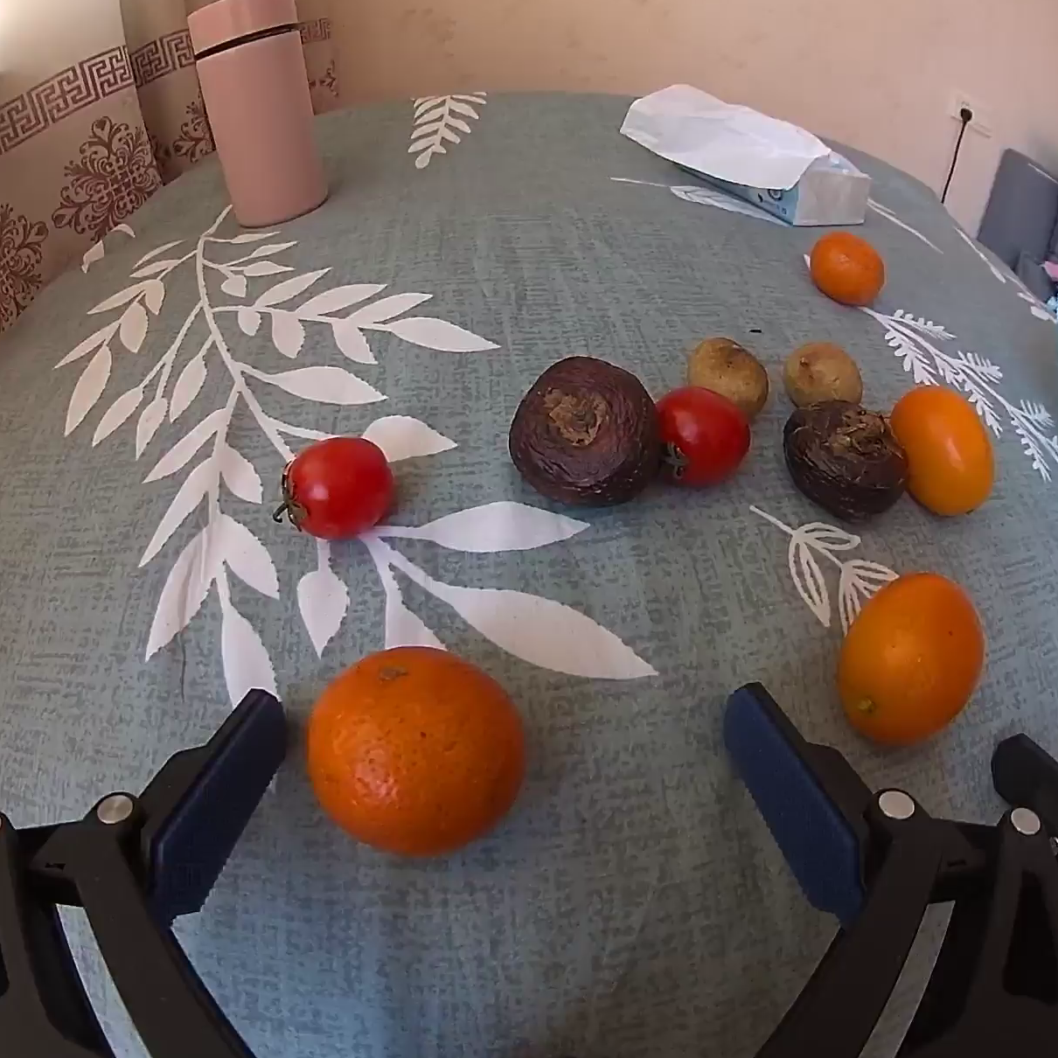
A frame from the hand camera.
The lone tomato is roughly 0.029 metres across.
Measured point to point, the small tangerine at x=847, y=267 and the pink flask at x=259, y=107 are 0.323 metres apart.
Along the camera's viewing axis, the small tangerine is 0.192 metres out.
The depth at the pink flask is 0.210 metres.
